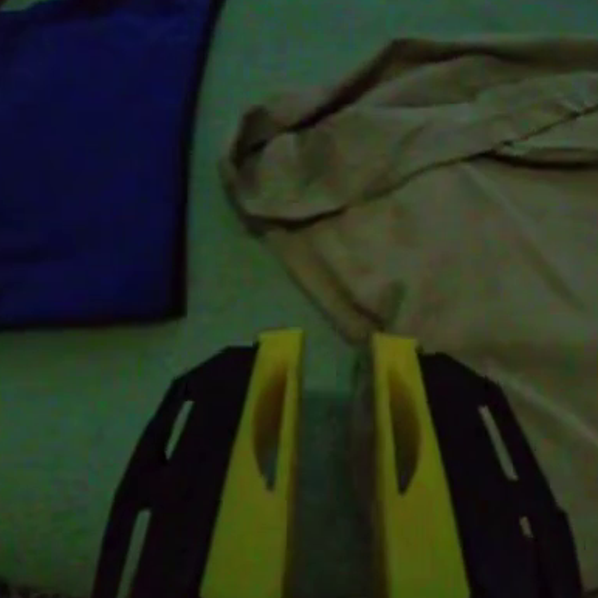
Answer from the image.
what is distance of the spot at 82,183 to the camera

Depth: 11.3 inches.

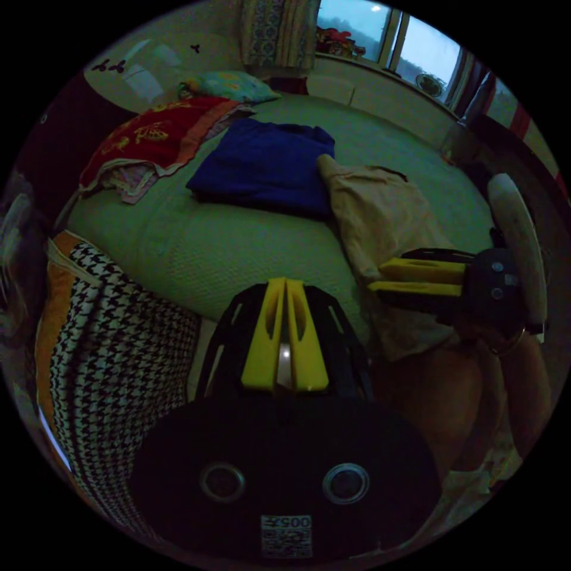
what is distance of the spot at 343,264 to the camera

Depth: 10.8 inches.

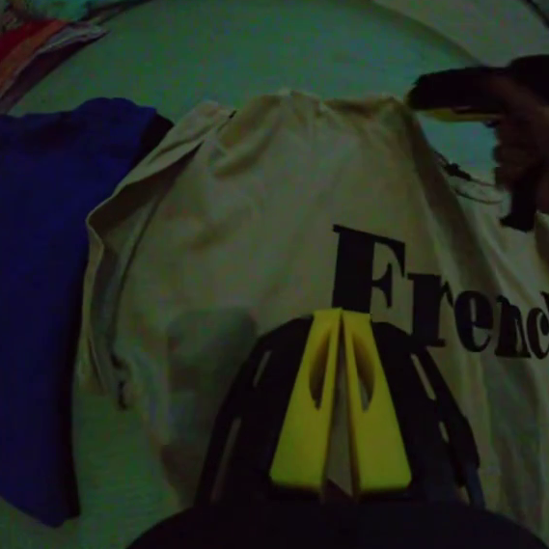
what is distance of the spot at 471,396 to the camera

Depth: 7.6 inches.

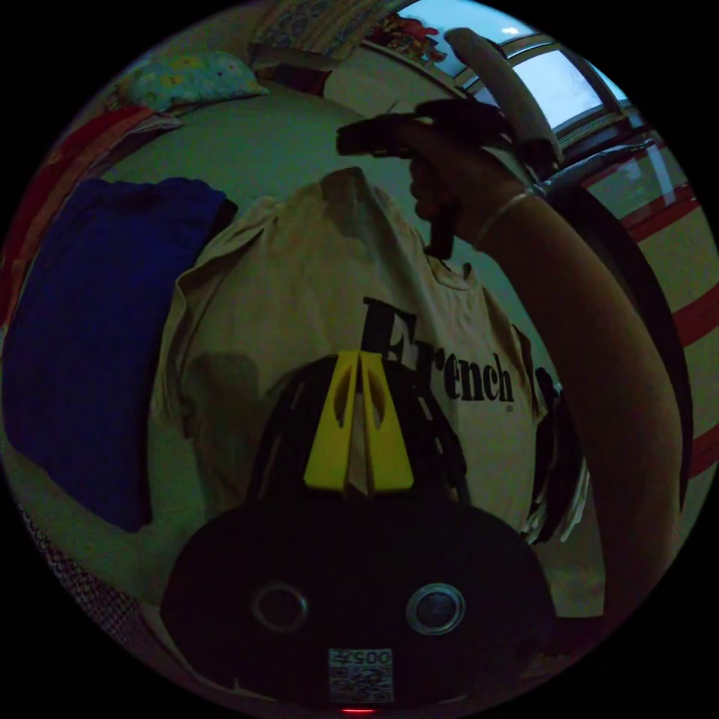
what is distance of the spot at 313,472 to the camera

Depth: 2.5 inches.

